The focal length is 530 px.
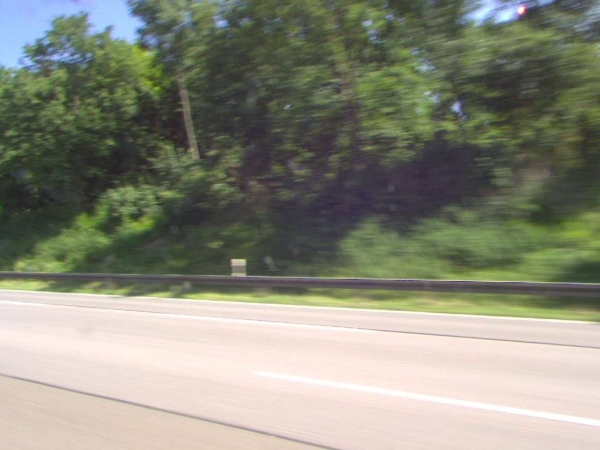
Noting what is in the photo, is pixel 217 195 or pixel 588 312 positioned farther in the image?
pixel 217 195

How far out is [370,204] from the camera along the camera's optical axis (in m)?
22.9

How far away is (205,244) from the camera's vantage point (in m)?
26.1

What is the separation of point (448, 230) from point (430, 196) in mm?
2109

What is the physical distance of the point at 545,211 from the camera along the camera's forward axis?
18328 millimetres

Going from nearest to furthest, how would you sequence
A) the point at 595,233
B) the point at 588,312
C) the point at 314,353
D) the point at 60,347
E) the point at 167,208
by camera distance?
1. the point at 314,353
2. the point at 60,347
3. the point at 588,312
4. the point at 595,233
5. the point at 167,208

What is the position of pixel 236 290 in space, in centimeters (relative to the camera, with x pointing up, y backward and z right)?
(-257, -2149, -253)

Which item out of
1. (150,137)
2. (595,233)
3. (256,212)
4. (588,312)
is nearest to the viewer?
(588,312)

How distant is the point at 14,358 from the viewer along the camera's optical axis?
8044 mm

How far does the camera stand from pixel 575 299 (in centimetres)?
1429

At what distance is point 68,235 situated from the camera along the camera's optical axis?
111ft

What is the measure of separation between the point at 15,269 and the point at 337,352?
3077 centimetres

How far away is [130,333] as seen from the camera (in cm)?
1033

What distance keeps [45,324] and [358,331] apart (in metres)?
6.93

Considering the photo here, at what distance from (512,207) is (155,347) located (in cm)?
1536

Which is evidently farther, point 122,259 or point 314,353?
point 122,259

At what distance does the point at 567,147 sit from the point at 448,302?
1337cm

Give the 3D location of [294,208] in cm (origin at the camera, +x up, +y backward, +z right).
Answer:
(78, -2593, -21)

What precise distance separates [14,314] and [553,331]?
12871 mm

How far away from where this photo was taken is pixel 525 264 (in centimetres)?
1664

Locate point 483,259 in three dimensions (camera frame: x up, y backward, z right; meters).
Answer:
(-1.14, -17.63, 6.36)

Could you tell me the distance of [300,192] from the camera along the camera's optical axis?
26409mm

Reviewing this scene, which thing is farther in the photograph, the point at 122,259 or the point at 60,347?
the point at 122,259
